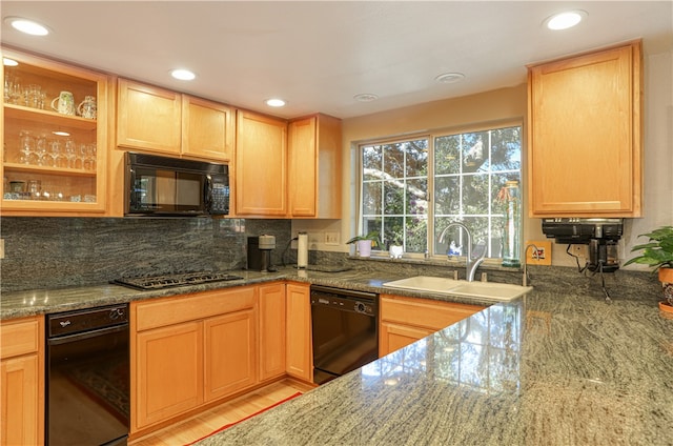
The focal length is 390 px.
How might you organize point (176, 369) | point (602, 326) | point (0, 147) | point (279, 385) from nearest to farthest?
point (602, 326) → point (0, 147) → point (176, 369) → point (279, 385)

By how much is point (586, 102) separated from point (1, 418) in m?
3.30

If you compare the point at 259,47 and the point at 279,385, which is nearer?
the point at 259,47

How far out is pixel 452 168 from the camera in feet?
10.2

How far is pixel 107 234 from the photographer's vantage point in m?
2.72

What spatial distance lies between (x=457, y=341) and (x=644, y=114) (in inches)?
71.3

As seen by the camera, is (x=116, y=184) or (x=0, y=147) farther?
(x=116, y=184)

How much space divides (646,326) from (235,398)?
98.0 inches

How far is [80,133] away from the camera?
2.48 m

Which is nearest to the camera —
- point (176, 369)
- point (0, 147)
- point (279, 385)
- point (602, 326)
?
point (602, 326)

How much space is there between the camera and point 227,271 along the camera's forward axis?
3.35 metres

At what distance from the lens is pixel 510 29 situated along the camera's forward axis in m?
1.89

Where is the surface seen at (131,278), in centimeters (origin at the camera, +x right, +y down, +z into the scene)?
(-144, 39, 279)

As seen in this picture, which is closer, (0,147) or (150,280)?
(0,147)

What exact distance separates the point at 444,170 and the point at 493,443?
264 cm

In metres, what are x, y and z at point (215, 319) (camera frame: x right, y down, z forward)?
(-0.82, 0.65, 2.67)

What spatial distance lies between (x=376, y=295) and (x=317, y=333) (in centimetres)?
62

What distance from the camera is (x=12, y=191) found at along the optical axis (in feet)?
7.15

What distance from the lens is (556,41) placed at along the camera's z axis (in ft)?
6.57

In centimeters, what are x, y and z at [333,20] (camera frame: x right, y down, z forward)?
(-1, -93, 181)

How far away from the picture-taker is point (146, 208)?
8.32 feet

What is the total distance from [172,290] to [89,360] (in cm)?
55

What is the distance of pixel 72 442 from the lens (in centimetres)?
202
